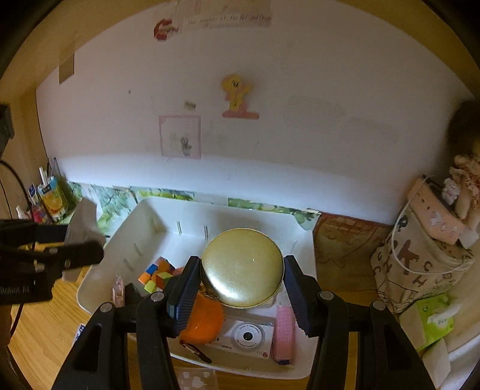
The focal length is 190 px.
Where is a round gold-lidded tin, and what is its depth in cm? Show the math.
Location: (242, 263)
Opposite edges: (201, 268), (283, 268)
Size in the image = 283 − 201 = 82 px
True size ≈ 5.0 cm
Distance from the camera = focal length × true size / size in the image = 190 × 5.0 / 82 = 11.6 cm
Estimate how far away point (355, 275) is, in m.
0.30
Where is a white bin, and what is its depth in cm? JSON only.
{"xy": [174, 229], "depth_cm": 36.7}
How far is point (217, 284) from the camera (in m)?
0.10
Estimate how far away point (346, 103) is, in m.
0.18
